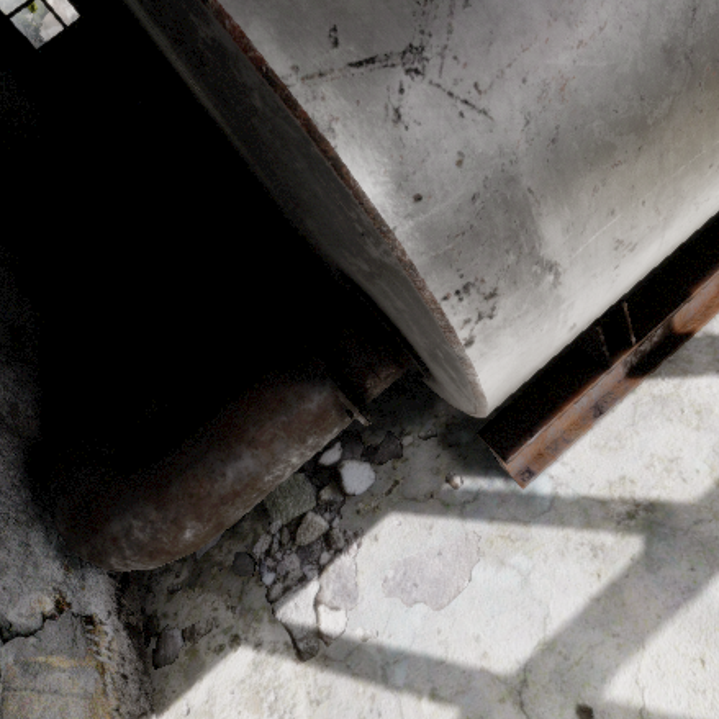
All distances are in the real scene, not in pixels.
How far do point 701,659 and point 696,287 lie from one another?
74.1 inches

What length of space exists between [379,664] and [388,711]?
220 millimetres

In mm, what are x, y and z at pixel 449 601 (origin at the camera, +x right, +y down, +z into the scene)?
(506, 1346, 3168)

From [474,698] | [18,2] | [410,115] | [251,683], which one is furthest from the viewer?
[18,2]

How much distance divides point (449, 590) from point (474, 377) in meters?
1.68

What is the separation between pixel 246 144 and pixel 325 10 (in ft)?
4.64

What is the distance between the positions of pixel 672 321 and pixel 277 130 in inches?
110

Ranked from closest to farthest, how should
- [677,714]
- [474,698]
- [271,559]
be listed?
[677,714], [474,698], [271,559]

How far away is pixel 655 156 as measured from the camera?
1.80 m

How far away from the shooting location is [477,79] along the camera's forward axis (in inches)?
56.2

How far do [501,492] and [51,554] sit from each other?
10.1 feet

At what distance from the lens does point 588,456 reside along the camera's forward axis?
10.6ft

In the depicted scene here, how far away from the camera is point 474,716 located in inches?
111

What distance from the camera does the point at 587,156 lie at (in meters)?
1.66

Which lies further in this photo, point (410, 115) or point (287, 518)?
point (287, 518)

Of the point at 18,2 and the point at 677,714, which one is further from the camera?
the point at 18,2

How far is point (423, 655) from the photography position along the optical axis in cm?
308

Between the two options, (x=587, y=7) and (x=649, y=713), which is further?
(x=649, y=713)

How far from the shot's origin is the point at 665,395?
3221 mm

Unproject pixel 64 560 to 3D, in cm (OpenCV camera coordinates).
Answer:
(-207, 138, 381)

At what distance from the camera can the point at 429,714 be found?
292cm

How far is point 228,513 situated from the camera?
10.1ft

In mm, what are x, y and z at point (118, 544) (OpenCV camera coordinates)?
(-1353, 1015, 3047)
